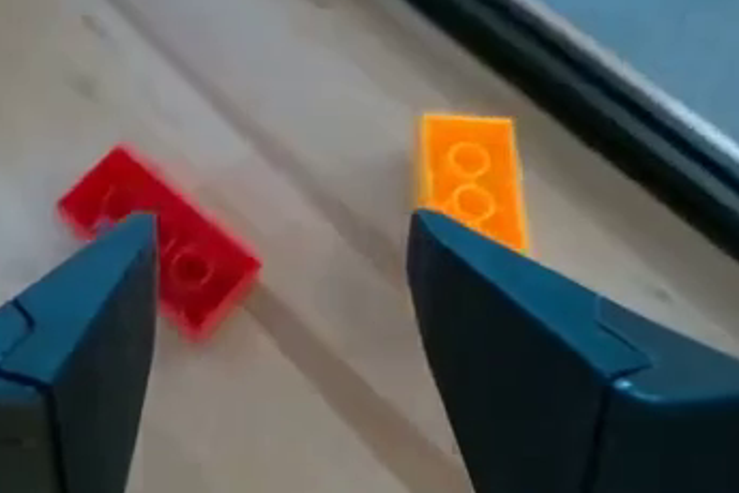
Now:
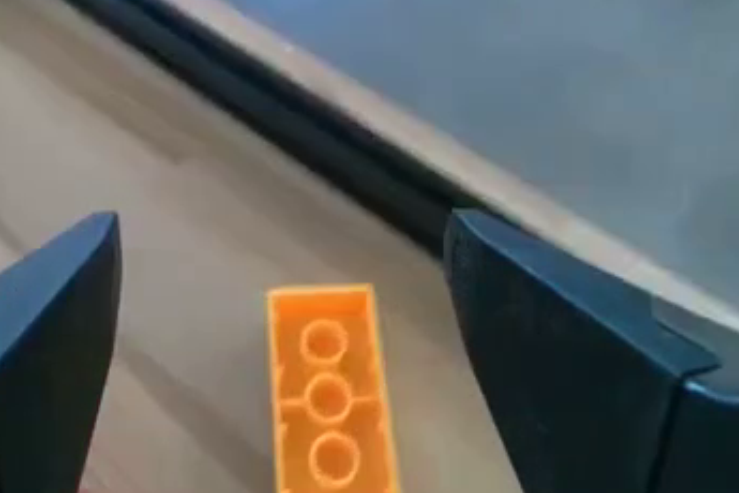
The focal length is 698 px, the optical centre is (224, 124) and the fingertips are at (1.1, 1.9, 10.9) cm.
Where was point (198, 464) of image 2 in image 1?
[341, 251]
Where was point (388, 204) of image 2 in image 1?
[512, 61]
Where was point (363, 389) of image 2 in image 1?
[502, 199]
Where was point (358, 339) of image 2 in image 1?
[499, 161]
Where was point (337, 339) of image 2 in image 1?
[480, 159]
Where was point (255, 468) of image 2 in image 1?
[390, 260]
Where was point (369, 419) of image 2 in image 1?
[508, 221]
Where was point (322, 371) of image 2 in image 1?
[467, 182]
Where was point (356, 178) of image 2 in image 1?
[488, 35]
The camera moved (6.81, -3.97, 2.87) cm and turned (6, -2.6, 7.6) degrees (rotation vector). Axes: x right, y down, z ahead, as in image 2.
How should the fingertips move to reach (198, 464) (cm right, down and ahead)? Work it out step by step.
Same point in image 1: (341, 251)
Lens distortion: small
Without the rotation = (341, 251) rotated by (-6, 2.6, -7.6) degrees = (398, 310)
Shift in x = 398 - 198 = 200 px
Pixels from centre = 398 - 224 = 174 px
Depth = (focal length · move right - pixels from centre · move ahead) / shift = (698 · 6.81 - 174 · 2.87) / 200 = (4753.38 - 499.38) / 200 = 4254 / 200 = 21.3 cm
Right of the camera = (x - centre x) · depth / focal length = (198 - 224) · 21.3 / 698 = -0.8 cm
Down from the camera = (y - centre y) · depth / focal length = (464 - 124) · 21.3 / 698 = 10.4 cm
From the fingertips = (right, down, depth) - fingertips = (-0.8, 10.4, 21.3) - (1.1, 1.9, 10.9) = (-1.9, 8.5, 10.4) cm
Between the fingers? no
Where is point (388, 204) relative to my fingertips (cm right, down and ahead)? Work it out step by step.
Same point in image 1: (512, 61)
Lens distortion: small
Without the rotation = (512, 61) rotated by (-6, 2.6, -7.6) degrees = (541, 93)
Shift in x = 541 - 388 = 153 px
Pixels from centre = 541 - 224 = 317 px
Depth = (focal length · move right - pixels from centre · move ahead) / shift = (698 · 6.81 - 317 · 2.87) / 153 = (4753.38 - 909.79) / 153 = 3843.59 / 153 = 25.1 cm
Right of the camera = (x - centre x) · depth / focal length = (388 - 224) · 25.1 / 698 = 5.9 cm
Down from the camera = (y - centre y) · depth / focal length = (204 - 124) · 25.1 / 698 = 2.9 cm
From the fingertips = (right, down, depth) - fingertips = (5.9, 2.9, 25.1) - (1.1, 1.9, 10.9) = (4.8, 1.0, 14.2) cm
Between the fingers? no
